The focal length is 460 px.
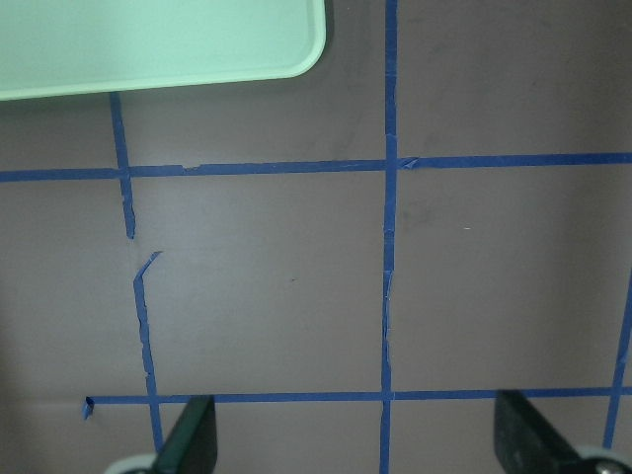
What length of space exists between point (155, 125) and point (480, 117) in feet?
0.949

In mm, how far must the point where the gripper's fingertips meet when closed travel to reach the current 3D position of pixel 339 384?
334

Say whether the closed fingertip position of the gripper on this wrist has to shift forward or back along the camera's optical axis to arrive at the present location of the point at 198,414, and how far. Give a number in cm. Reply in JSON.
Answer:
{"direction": "back", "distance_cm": 2.9}

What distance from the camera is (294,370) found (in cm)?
47.6

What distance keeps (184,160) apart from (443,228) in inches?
9.82

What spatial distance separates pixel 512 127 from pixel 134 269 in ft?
1.234

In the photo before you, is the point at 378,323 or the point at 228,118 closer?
the point at 228,118

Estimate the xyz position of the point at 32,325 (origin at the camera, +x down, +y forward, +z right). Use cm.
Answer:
(8.8, 46.3, -28.9)

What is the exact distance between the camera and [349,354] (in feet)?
1.543

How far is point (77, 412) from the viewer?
0.491 m

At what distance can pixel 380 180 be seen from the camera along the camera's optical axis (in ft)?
1.384

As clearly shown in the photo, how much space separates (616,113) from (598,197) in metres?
0.076

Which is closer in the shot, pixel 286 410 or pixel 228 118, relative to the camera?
pixel 228 118

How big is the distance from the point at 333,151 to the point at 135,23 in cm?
19.9

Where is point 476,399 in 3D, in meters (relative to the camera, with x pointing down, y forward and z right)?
(0.170, 0.484, 0.168)

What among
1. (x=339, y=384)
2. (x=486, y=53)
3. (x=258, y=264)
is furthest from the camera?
(x=339, y=384)

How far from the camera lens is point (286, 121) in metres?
0.408

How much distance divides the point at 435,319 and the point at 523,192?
14.8cm

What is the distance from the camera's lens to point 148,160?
1.372 feet

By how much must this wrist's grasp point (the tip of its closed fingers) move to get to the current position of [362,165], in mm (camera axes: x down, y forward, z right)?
(-125, 258, 29)

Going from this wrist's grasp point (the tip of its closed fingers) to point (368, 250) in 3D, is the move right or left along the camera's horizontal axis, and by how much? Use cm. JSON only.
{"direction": "right", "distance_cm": 3.7}

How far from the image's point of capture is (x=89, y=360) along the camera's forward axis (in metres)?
0.474

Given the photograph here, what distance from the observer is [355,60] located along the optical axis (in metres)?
0.394

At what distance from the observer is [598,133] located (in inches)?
16.11

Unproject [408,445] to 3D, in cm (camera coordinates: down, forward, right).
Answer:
(22.6, 50.0, 9.9)

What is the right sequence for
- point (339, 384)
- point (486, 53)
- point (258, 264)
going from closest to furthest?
point (486, 53)
point (258, 264)
point (339, 384)

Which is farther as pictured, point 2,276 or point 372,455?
point 372,455
